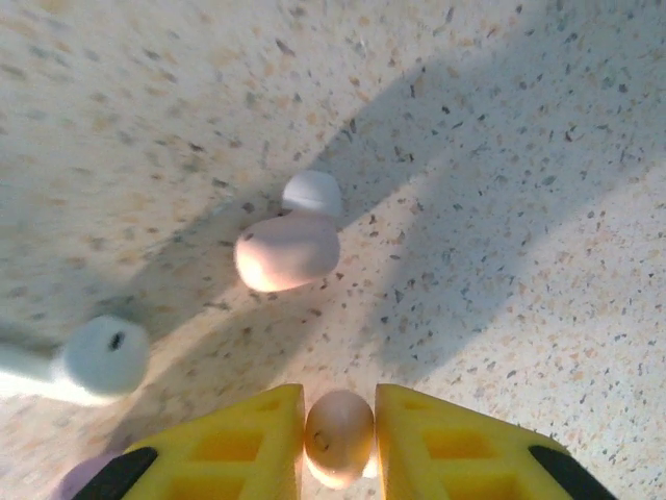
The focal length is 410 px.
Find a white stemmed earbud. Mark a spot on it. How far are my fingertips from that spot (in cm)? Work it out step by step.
Where the fingertips would meet: at (340, 405), depth ≈ 9.3 cm
White stemmed earbud: at (98, 369), depth ≈ 7.4 cm
Forward = object depth - fingertip depth = 7.4 - 9.3 = -1.9 cm
Right of the fingertips ≈ -4.5 cm
Down from the fingertips ≈ -1.3 cm
Distance = sqrt(forward^2 + right^2 + down^2) = sqrt((-1.9)^2 + (-4.5)^2 + (-1.3)^2) = 5.1 cm
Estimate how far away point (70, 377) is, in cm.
7.2
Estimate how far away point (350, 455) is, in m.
0.084
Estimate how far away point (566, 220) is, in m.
0.118
